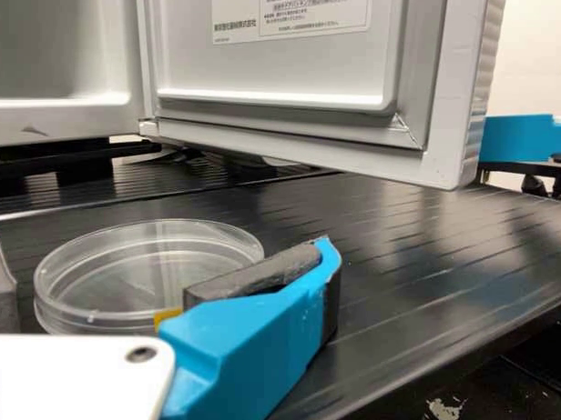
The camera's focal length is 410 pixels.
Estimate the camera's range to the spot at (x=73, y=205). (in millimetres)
319 millimetres
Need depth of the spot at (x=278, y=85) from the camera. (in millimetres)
291 millimetres
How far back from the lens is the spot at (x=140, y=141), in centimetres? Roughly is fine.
47 centimetres
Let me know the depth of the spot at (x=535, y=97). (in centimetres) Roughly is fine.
99 centimetres
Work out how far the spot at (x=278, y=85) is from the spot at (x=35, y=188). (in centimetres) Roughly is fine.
24 centimetres
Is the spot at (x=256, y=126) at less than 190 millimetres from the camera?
no
